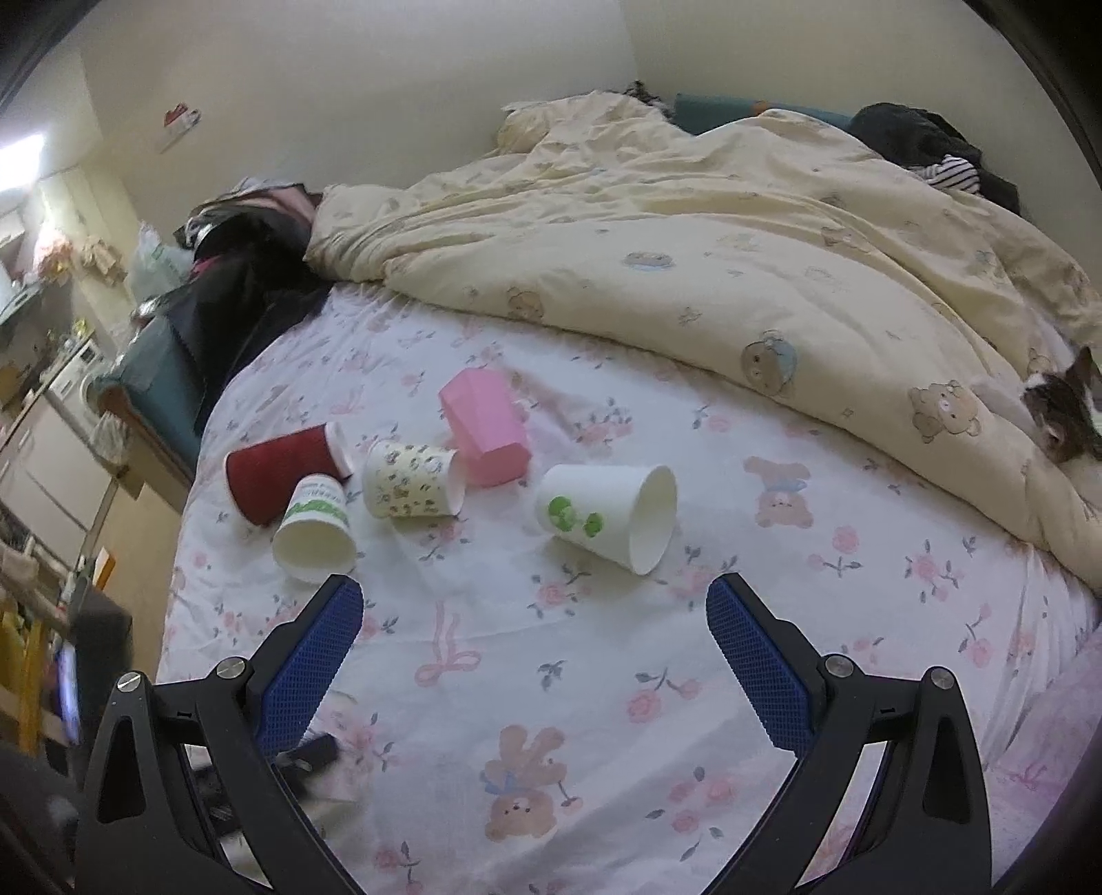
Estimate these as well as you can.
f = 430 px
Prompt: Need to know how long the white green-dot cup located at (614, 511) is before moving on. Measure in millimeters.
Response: Probably 96 millimeters.

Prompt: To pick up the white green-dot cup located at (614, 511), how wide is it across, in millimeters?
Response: I'd estimate 58 millimeters.

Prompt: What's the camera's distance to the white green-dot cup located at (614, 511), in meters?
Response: 0.247 meters from the camera.

